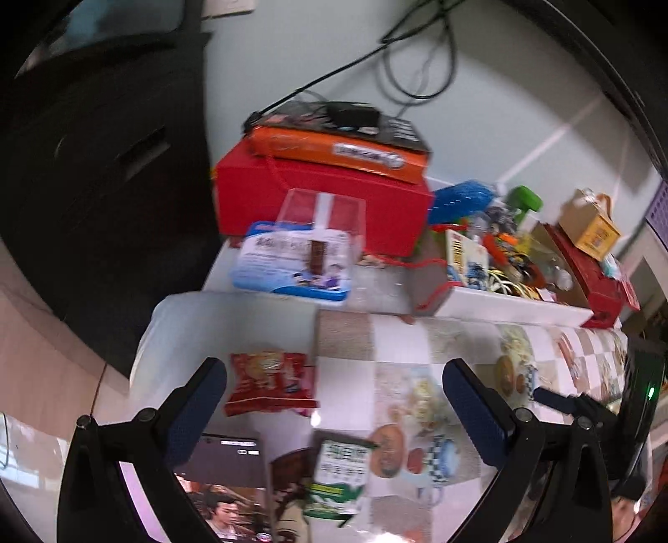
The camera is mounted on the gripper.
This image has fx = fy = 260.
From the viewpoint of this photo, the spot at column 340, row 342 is 241 millimeters away.
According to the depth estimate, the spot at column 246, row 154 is 321 millimeters from the camera.
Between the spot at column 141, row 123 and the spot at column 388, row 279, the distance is 407 millimeters.
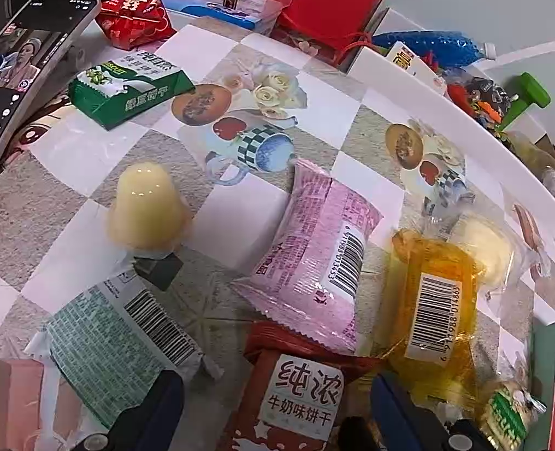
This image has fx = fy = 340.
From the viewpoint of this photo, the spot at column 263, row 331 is 140 millimeters away.
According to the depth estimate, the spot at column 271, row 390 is 123 millimeters from the camera.
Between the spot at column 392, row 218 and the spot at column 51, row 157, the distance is 233 millimeters.
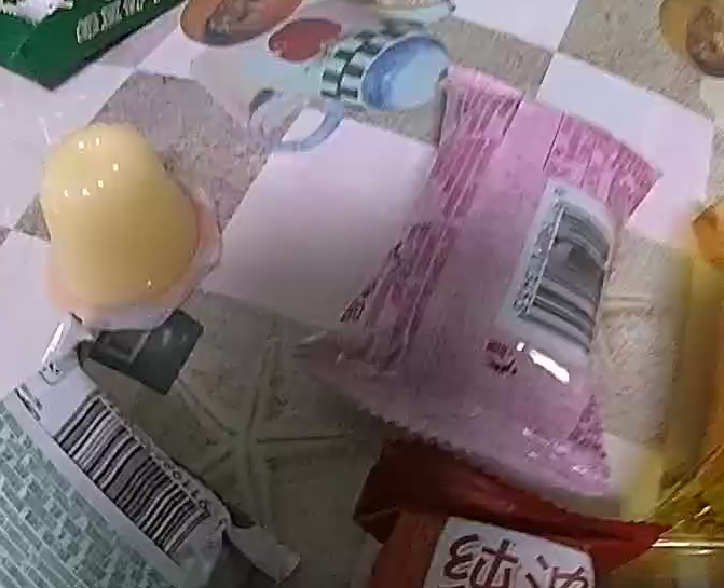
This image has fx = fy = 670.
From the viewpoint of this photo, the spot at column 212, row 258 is 164 millimeters away.
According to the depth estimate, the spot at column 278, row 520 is 133 millimeters from the camera.
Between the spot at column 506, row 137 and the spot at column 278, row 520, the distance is 97 millimeters.
